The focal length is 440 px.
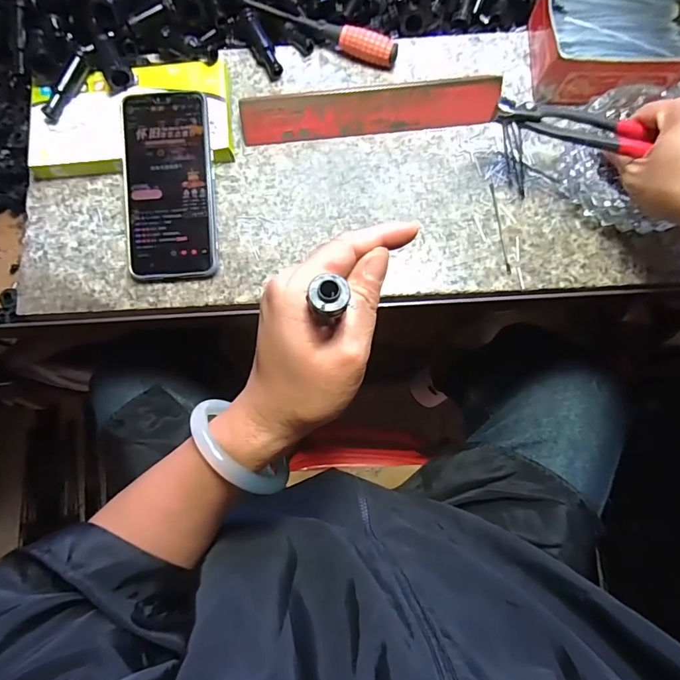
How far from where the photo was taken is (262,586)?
243mm

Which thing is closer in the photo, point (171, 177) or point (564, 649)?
point (564, 649)

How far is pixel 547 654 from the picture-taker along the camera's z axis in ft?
0.789

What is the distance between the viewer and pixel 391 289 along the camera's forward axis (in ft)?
1.224

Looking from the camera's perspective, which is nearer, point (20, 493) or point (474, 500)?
point (474, 500)

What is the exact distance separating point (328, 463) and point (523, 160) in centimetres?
46.5

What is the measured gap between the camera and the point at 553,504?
466 mm

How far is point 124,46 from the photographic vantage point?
0.407 meters

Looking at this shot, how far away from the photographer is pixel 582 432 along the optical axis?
47.5 cm

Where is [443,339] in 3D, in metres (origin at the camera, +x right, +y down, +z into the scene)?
(0.211, -0.002, 0.903)

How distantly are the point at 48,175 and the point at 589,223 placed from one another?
19.37 inches

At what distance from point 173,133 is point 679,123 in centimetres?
38.3

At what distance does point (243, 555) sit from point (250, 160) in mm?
329

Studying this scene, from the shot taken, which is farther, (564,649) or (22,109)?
(22,109)

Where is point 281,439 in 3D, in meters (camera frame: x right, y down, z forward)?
(-0.031, 0.052, 0.229)

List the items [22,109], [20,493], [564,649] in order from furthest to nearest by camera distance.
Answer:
[20,493] > [22,109] > [564,649]

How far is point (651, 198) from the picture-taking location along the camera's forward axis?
325 millimetres

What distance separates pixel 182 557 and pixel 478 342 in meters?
0.744

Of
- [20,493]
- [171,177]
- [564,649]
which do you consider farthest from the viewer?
[20,493]

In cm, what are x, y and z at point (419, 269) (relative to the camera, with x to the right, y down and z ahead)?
(6.8, -6.1, 37.8)

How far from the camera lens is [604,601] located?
28.0cm

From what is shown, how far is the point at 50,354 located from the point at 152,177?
0.484 metres

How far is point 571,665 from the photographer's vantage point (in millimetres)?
232
